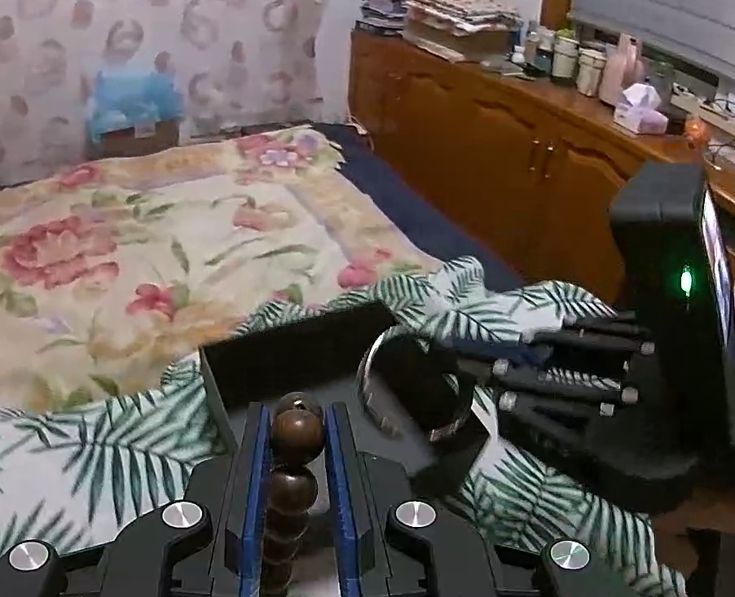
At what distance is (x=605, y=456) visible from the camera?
0.481ft

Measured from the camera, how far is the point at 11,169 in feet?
5.182

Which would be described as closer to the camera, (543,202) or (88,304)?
(88,304)

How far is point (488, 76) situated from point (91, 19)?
1457 millimetres

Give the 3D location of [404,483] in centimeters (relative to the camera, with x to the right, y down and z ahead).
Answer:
(0.8, 3.5, 9.2)

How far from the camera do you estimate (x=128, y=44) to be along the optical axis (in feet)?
5.252

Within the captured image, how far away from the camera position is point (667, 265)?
0.121m

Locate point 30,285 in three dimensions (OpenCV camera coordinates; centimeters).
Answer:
(-64.3, -2.4, 80.8)

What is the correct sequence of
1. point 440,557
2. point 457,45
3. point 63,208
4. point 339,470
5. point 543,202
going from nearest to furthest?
point 440,557 < point 339,470 < point 63,208 < point 543,202 < point 457,45

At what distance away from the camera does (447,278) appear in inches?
36.52

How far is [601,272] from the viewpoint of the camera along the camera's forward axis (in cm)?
134.9

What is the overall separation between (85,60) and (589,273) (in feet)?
6.288

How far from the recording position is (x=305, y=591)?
23.6 centimetres

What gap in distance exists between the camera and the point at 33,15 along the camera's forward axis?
1.310 metres

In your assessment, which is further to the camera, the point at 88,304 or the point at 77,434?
the point at 88,304

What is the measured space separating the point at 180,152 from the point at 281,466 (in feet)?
4.430

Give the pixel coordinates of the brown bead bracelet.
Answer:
(290, 497)

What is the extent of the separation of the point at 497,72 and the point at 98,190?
4.285ft
